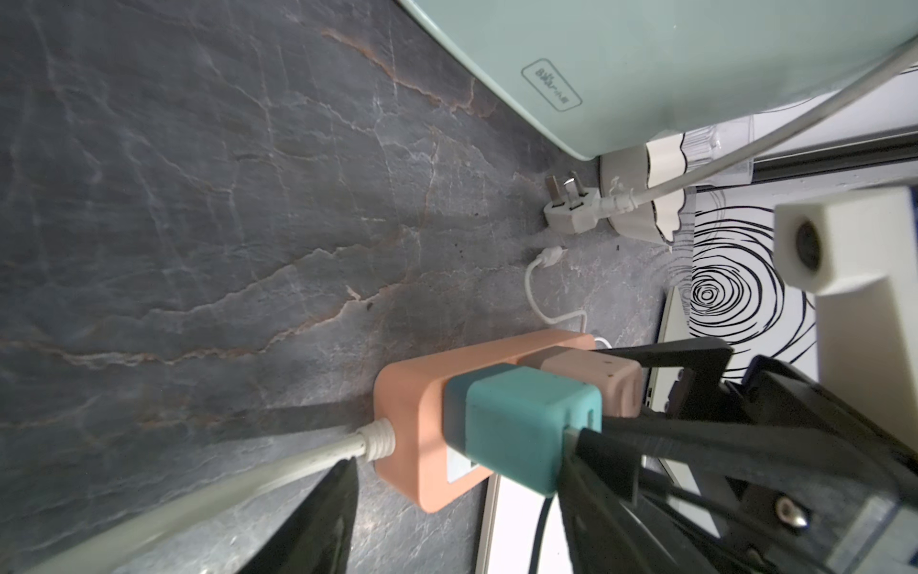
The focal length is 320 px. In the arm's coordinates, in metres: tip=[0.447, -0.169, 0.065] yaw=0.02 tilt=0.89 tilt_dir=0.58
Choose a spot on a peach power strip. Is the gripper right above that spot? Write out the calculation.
Peach power strip: pixel (408, 432)
Spot straight below the gripper: (385, 432)
Offset right in the picture ≈ 0.005 m
Offset up in the picture ≈ 0.001 m
Picture right, in the arm's axes = (cos(yaw), sin(yaw)) = (cos(0.02), sin(0.02)) = (1.000, 0.020)
Picture up, in the arm's axes = (-sin(yaw), cos(yaw)) = (-0.020, 1.000)
Move = offset right · picture right + offset up · picture up = 0.005 · (1.000, 0.020) + 0.001 · (-0.020, 1.000) = (0.005, 0.001) m
New position = tip + move = (0.447, -0.169) + (0.005, 0.001) = (0.452, -0.168) m
Distance to move = √(0.005² + 0.001²) = 0.005 m
Lined up (within 0.02 m)? 0.005 < 0.02, so yes
